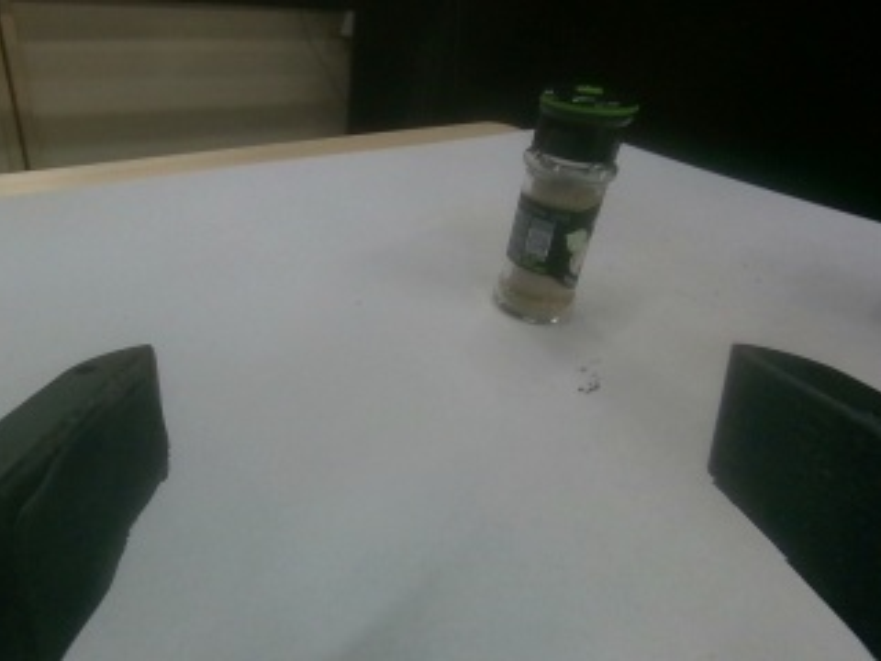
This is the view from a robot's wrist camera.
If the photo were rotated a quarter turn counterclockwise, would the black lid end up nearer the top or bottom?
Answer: top
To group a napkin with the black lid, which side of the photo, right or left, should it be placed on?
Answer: right
